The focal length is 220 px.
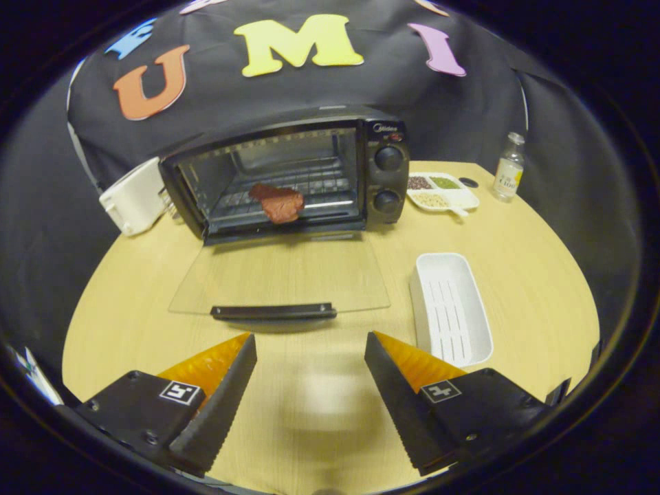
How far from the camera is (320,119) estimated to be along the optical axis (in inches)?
8.89

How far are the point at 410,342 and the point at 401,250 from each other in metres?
0.159

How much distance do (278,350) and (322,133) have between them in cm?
29.7

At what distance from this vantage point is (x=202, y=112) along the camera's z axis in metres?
0.460

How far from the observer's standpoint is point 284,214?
0.298 metres

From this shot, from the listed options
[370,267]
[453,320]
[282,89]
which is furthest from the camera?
[282,89]

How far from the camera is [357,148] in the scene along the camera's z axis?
10.18 inches

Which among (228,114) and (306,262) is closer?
(306,262)

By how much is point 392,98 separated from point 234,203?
0.592m

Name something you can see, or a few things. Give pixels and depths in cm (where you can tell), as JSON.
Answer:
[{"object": "dark handle", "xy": [273, 312], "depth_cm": 21.5}, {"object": "white appliance", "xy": [134, 197], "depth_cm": 36.8}, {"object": "black toaster oven", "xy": [378, 172], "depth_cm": 27.3}, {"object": "empty white tray", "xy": [450, 306], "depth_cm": 23.2}, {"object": "round wooden table", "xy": [526, 268]}, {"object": "small glass bottle", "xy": [509, 167]}]

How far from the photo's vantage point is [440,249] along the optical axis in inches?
12.41

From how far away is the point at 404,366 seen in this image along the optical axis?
0.096 meters

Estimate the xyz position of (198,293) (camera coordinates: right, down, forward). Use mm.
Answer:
(-194, 79, 280)

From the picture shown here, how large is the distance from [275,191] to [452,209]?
1.064ft

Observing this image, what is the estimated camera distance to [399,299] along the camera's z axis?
0.258 meters

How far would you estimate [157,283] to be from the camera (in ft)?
0.971

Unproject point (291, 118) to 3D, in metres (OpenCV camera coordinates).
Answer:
(-0.048, -0.204, 0.252)

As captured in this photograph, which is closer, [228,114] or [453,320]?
[453,320]
